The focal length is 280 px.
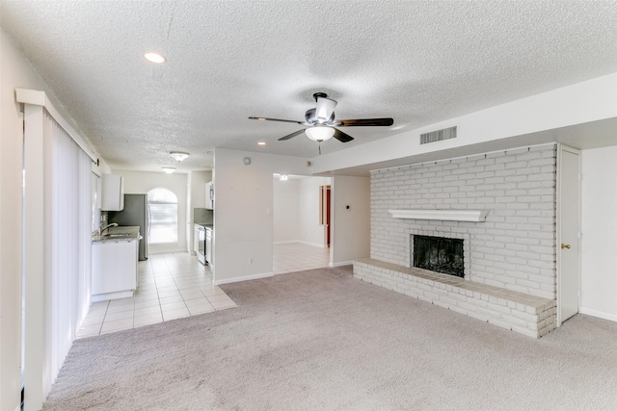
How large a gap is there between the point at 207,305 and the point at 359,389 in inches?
102

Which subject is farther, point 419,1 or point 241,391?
point 241,391

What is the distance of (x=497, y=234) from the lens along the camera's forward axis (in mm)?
3779

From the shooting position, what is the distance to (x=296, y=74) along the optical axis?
2.30 meters

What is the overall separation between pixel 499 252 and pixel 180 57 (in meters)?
4.26

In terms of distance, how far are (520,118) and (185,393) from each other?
3.93m

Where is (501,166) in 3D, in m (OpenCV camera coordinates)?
(2.58, -0.51, 3.73)

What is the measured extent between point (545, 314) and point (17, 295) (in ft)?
15.5

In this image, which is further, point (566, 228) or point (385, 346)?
point (566, 228)

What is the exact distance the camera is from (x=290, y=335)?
3.05 metres

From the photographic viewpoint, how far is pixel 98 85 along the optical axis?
2.51 meters

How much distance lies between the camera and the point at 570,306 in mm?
3555

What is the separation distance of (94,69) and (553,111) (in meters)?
4.02

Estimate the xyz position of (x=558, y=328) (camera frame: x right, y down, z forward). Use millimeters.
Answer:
(2883, 1422, 3227)

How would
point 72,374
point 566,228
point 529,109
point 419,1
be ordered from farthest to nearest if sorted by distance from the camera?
1. point 566,228
2. point 529,109
3. point 72,374
4. point 419,1

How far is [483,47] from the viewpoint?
6.28 ft

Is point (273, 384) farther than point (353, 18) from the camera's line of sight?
Yes

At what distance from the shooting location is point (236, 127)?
3.82 meters

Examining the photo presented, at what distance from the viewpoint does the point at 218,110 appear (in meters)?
3.16

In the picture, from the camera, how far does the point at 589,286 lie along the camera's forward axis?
3682 millimetres

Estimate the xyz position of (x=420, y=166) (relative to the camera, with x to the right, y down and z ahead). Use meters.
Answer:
(1.93, -0.68, 4.81)

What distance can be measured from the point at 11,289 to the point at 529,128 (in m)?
4.40

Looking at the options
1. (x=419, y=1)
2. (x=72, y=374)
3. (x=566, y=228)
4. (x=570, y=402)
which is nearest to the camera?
(x=419, y=1)
